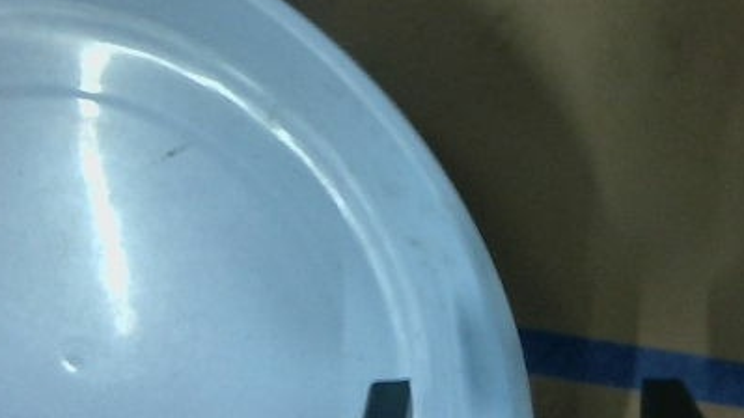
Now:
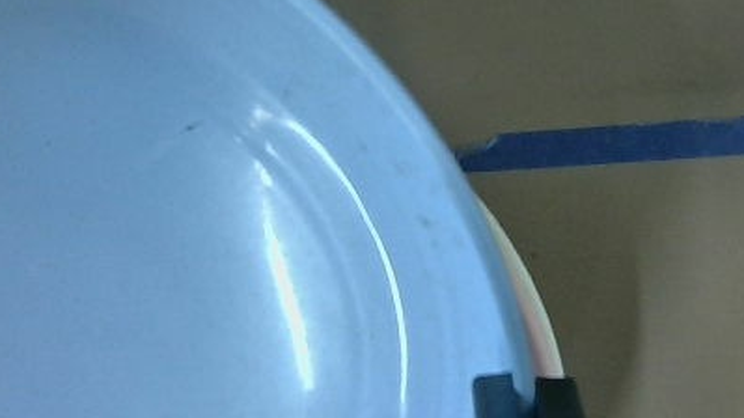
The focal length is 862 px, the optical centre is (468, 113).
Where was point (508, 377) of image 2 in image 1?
moved
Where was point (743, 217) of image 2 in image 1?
out of view
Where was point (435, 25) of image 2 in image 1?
out of view
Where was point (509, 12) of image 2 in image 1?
out of view
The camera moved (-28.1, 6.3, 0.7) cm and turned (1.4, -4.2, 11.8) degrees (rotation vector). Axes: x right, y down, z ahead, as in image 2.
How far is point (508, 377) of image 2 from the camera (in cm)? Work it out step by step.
In image 1: it moved, so can't triangulate
Depth by eye ≈ 14.9 cm
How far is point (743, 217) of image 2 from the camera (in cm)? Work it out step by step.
In image 1: out of view, so can't triangulate
Depth by eye ≈ 21.5 cm
